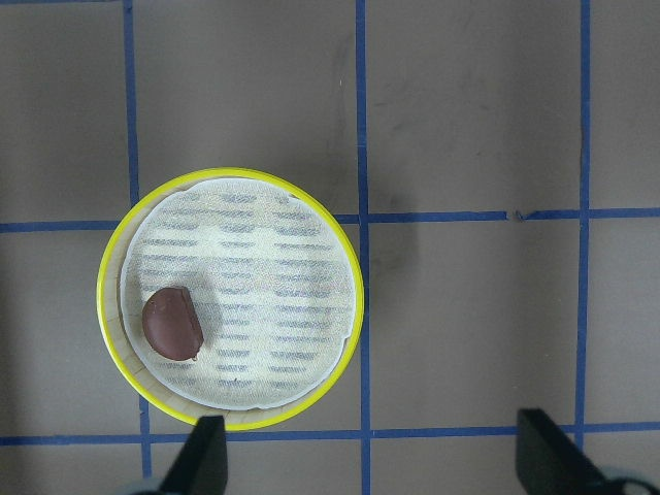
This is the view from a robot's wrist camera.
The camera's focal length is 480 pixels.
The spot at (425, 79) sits 502 millimeters from the camera.
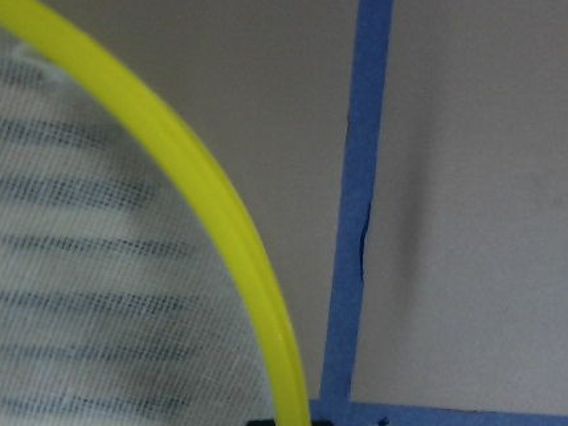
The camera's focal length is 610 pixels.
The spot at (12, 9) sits 117 millimeters from the camera.
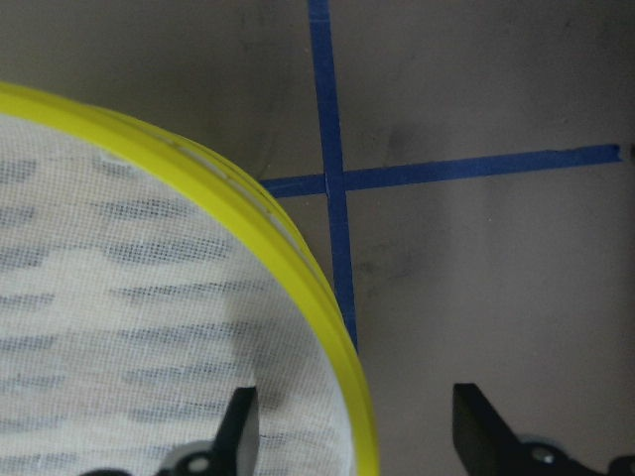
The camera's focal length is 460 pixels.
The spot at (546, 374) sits 268 millimeters from the camera.
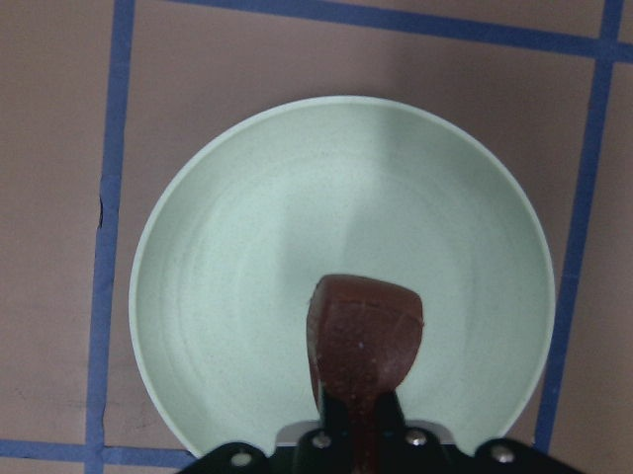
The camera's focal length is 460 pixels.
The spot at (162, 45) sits 224 millimeters from the camera.
